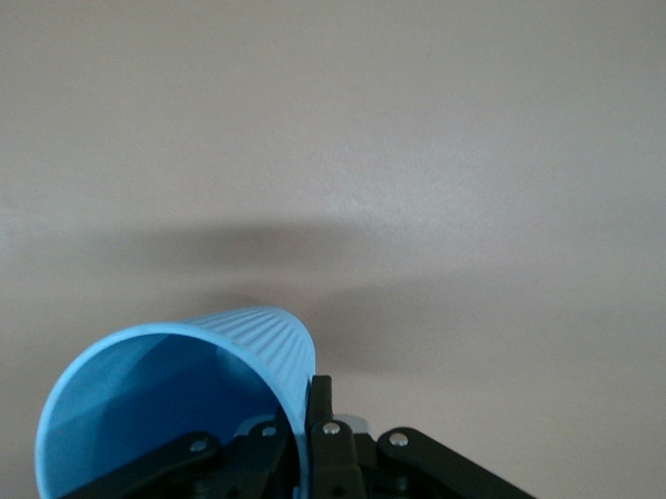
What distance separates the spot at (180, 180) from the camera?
27.4 cm

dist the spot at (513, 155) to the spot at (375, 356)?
16.9 cm

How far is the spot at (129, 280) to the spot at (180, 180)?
7.8 cm

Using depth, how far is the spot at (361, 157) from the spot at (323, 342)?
13.1 cm

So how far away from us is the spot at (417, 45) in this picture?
26.9 cm

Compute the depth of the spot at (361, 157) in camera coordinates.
27.4 cm

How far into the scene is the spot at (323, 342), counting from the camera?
28.3 cm

